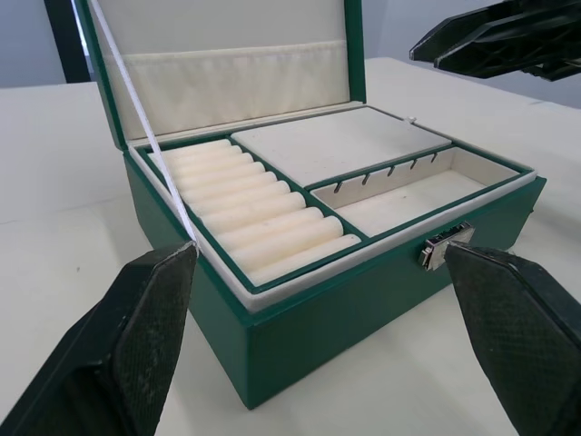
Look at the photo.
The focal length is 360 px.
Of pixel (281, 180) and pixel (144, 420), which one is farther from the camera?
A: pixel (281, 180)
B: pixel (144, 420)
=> A
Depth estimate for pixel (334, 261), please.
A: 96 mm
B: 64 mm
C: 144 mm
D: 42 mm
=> C
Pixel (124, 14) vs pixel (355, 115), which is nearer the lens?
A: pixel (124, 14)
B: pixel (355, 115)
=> A
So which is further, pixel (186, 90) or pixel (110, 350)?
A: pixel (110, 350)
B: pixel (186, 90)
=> B
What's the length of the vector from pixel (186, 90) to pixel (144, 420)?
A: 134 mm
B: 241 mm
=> B
